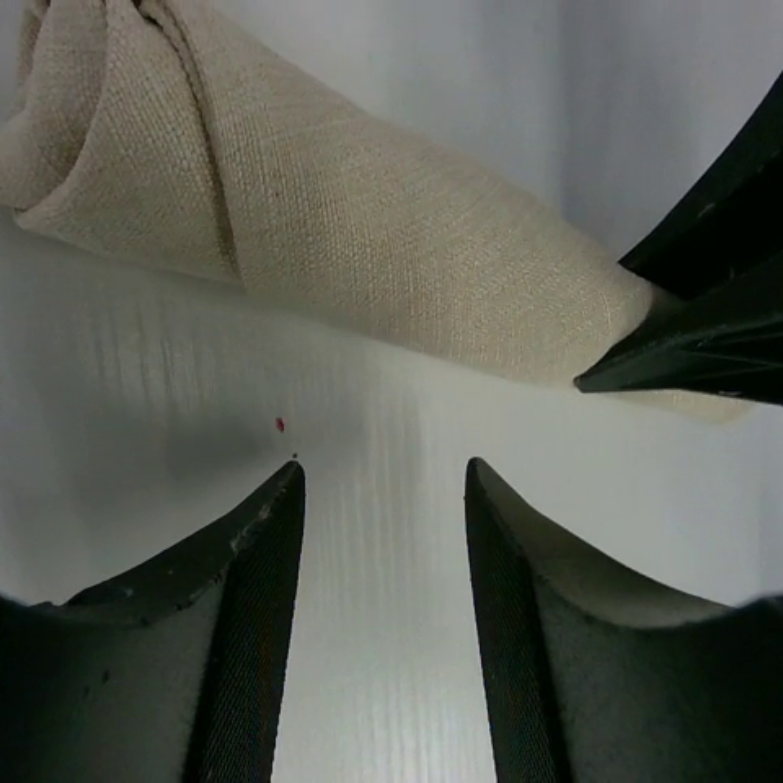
[request] how far ahead along the gripper direction is the napkin at 345,212
[reply] 2.4 centimeters
